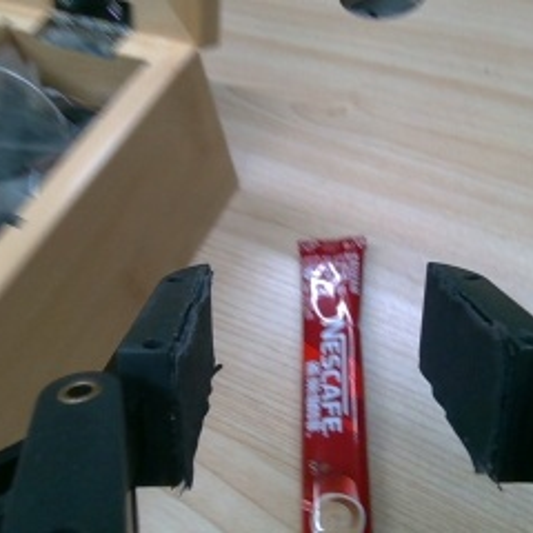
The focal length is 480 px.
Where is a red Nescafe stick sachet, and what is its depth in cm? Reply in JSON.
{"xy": [332, 258], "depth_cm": 18.9}
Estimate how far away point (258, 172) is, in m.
0.23
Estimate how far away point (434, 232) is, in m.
0.20
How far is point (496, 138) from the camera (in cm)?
21.8
